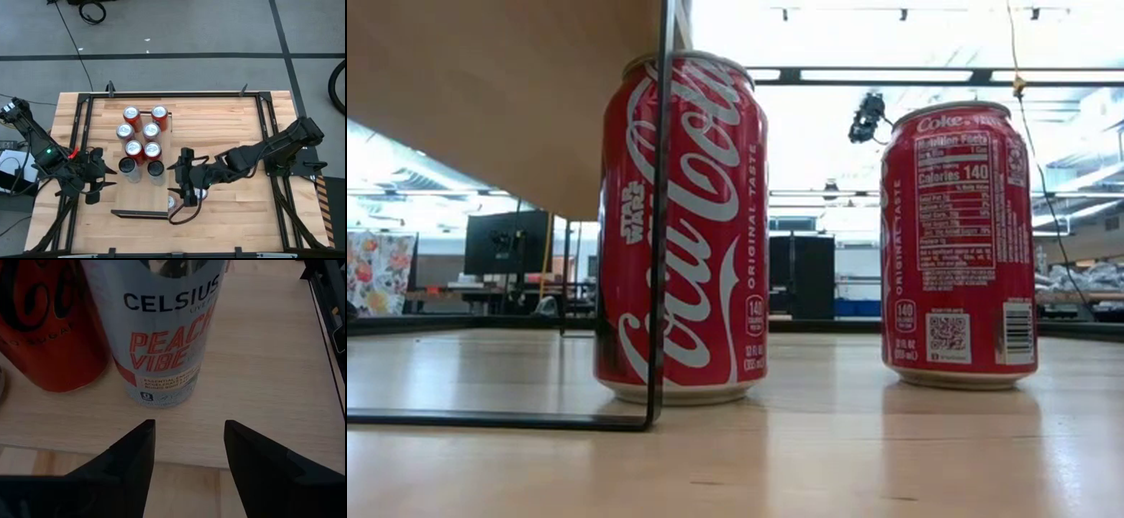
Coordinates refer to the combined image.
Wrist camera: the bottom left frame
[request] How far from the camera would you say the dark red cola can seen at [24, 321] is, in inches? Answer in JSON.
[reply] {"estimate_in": 4.2}
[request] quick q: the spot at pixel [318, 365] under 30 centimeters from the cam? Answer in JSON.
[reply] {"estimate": true}
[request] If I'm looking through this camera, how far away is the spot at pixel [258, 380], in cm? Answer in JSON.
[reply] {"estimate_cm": 18.5}
